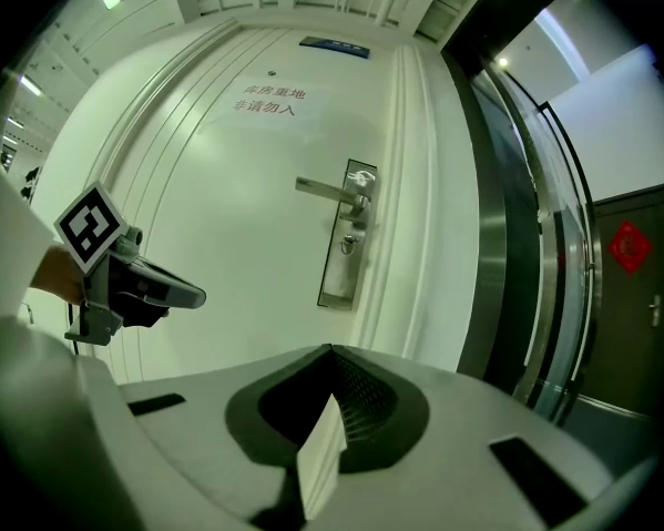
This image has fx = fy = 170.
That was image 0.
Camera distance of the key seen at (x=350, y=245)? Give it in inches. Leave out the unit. 13.3
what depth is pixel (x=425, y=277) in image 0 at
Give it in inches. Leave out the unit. 12.2
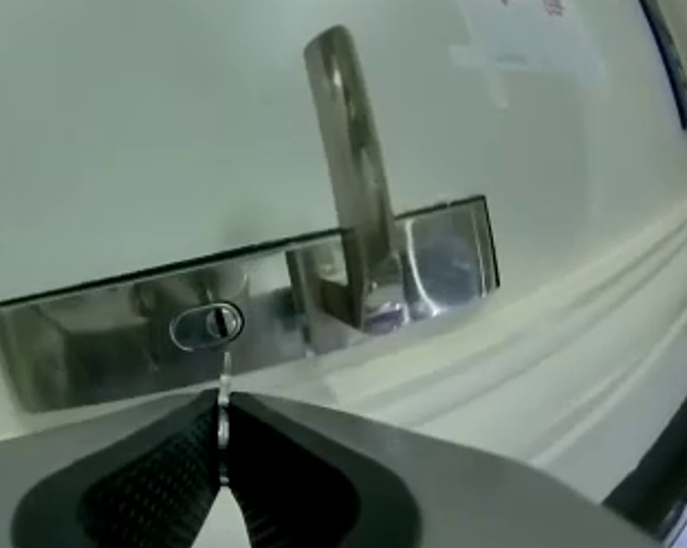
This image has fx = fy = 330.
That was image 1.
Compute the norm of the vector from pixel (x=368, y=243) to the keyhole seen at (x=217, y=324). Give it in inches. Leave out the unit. 3.7
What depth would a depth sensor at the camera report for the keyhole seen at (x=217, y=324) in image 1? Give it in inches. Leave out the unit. 6.9
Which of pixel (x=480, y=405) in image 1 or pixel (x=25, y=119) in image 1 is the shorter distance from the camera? pixel (x=25, y=119) in image 1
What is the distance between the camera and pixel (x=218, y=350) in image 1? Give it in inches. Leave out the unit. 6.9
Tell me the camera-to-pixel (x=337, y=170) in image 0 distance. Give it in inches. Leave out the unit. 14.0
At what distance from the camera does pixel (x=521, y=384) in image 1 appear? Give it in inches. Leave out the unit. 9.3
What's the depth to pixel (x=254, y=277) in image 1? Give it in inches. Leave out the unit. 7.1
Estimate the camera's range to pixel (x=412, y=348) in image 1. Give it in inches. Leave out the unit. 9.0
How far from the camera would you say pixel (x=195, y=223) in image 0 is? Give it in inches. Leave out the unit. 12.0
